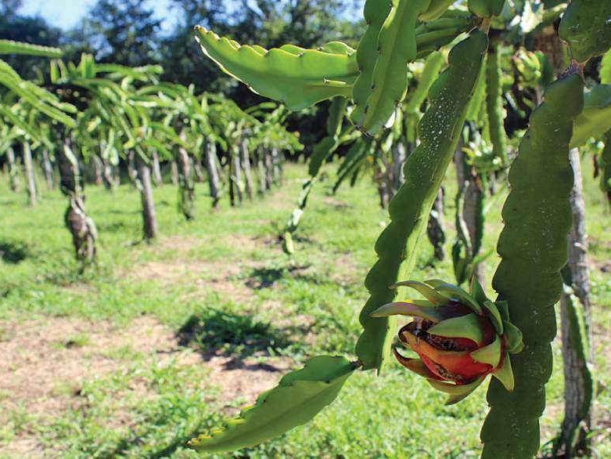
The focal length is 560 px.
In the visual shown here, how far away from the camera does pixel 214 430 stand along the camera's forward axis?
0.64 m

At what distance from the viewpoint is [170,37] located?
815 inches

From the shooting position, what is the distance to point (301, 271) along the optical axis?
4.53 meters

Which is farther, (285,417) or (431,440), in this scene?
(431,440)

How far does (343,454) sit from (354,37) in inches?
690

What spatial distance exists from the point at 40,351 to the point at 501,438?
299cm

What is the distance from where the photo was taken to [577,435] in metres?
1.78

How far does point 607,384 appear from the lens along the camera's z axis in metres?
2.46

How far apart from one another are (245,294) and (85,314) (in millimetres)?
1049

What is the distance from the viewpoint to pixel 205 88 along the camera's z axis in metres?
18.3

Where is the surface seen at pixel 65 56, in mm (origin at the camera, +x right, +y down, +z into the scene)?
(-9599, -6896, 22388)

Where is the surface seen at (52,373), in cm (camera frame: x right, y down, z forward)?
(-125, 71, 276)

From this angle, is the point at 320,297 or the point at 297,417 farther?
the point at 320,297

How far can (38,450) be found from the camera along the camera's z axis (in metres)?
2.11

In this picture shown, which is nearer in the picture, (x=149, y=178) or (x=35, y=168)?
(x=149, y=178)

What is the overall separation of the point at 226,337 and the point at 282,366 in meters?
0.47

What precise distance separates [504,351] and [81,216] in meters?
3.99

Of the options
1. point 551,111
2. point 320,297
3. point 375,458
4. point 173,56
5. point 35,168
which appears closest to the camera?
point 551,111

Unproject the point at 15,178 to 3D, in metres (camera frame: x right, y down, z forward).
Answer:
(-5.72, -1.01, 11.04)

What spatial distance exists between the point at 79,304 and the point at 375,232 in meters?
3.16

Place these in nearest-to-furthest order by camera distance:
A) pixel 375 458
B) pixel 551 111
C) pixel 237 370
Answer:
1. pixel 551 111
2. pixel 375 458
3. pixel 237 370

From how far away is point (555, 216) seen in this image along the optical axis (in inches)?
21.3

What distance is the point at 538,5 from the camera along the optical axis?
3.40 feet
